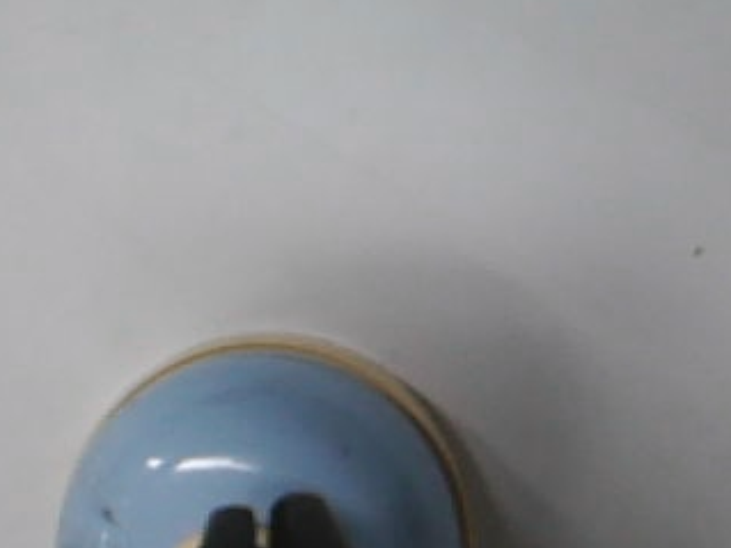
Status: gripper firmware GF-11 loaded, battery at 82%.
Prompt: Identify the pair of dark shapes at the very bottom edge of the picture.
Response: They look like the tips of the gripper's fingers.

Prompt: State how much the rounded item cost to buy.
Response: Can't tell from the photo.

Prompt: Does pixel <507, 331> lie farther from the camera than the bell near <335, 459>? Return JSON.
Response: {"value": true}

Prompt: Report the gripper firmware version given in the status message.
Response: The gripper firmware version is GF-11.

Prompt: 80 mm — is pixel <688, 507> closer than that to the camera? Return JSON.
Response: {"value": false}

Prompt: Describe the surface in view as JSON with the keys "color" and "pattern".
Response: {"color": "light grey or white", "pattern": "plain"}

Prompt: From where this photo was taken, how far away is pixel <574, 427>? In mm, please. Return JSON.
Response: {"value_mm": 184}

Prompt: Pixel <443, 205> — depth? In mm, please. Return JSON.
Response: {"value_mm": 185}

